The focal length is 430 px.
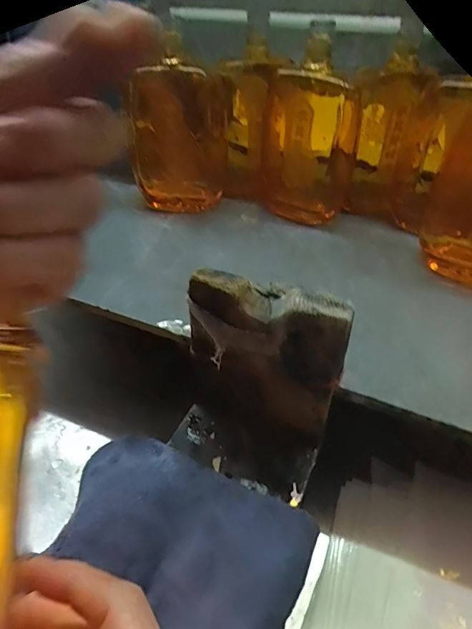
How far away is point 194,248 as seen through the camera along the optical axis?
0.493 meters

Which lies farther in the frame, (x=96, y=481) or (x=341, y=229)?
(x=341, y=229)

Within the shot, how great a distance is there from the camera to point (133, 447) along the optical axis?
0.330 m

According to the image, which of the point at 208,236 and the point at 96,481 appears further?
the point at 208,236

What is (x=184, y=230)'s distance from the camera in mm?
523

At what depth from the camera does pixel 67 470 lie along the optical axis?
41.6 centimetres

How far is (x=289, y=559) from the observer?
0.846 feet

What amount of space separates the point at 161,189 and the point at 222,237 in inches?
4.11

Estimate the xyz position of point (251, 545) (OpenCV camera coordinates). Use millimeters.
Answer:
(10, 145, 267)

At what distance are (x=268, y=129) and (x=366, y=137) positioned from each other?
11.8 centimetres

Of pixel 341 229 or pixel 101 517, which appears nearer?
pixel 101 517

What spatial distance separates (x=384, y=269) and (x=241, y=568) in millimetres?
326

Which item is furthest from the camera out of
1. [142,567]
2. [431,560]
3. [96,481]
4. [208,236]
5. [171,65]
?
[208,236]

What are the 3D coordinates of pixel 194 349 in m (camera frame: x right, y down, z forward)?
(-0.035, 0.030, 0.355)

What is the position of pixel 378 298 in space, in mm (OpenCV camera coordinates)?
(143, -16, 426)

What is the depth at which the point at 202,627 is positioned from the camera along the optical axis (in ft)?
0.759

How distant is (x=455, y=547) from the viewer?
0.359 m

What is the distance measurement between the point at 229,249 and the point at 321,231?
0.382ft

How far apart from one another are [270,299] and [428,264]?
9.42 inches

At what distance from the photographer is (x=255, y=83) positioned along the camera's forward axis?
0.470m

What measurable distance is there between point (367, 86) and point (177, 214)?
26.4 cm

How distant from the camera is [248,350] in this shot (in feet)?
1.075

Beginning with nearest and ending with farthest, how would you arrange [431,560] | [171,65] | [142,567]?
[142,567] → [431,560] → [171,65]
